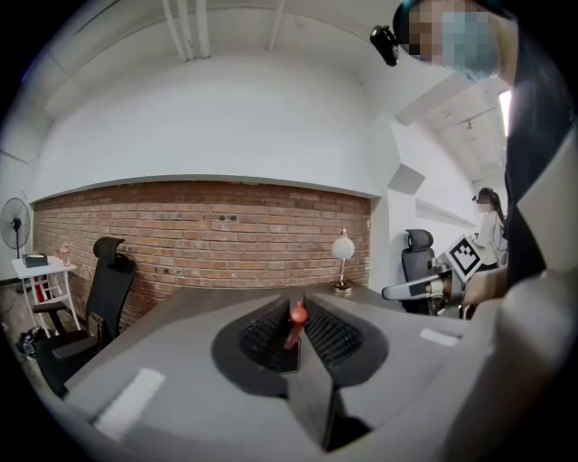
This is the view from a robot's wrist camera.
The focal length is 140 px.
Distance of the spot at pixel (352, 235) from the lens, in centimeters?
Roughly 100.7cm.

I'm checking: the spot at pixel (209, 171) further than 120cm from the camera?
No.

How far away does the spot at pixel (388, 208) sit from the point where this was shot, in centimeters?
Roughly 87.5cm from the viewpoint.

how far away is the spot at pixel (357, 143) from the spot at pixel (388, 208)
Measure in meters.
Somewhere around 0.572m.

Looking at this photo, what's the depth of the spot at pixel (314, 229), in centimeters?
The depth is 93.0cm.

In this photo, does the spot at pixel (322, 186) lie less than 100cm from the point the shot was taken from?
Yes.

